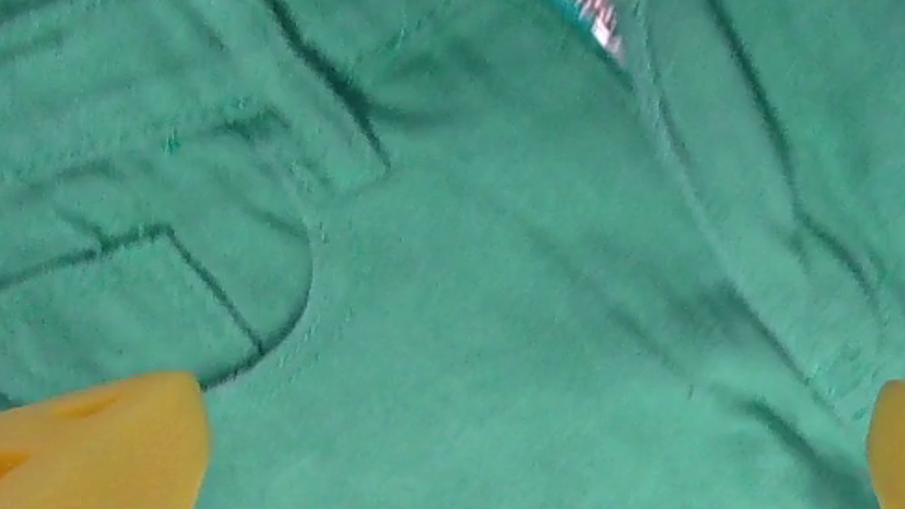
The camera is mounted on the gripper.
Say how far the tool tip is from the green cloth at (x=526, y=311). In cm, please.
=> 8.0
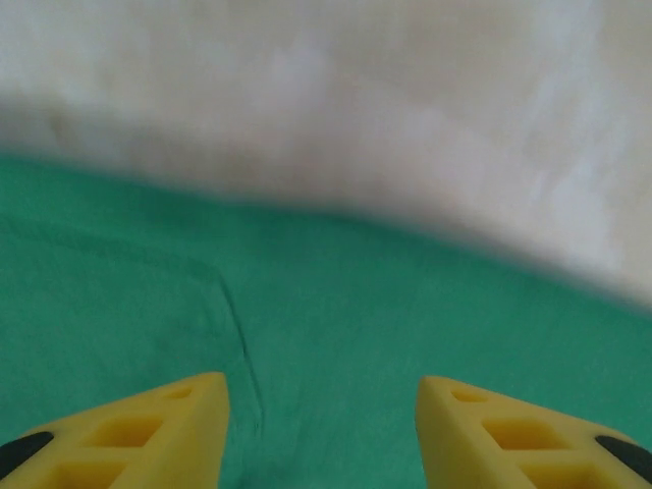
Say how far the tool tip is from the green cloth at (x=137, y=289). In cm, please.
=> 9.1
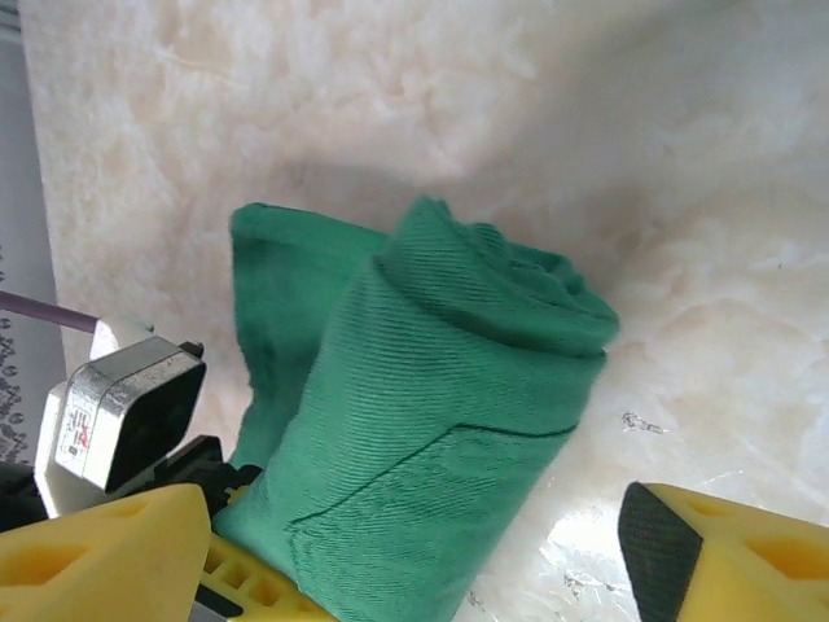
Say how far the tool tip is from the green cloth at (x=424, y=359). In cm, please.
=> 4.2
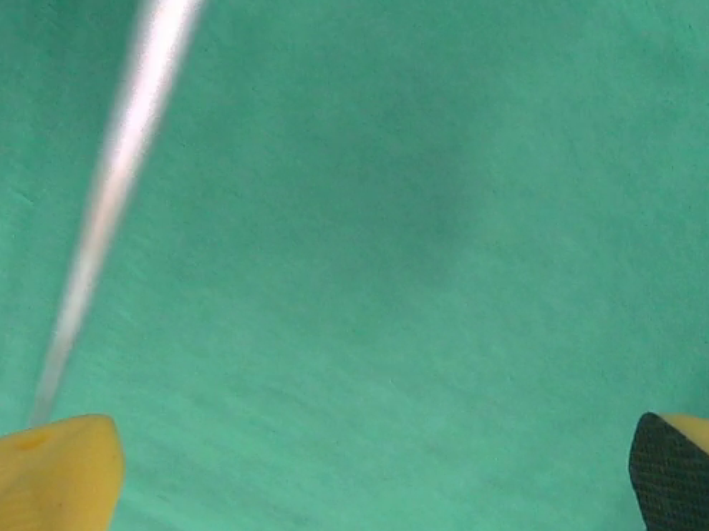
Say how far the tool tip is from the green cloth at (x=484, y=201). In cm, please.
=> 9.2
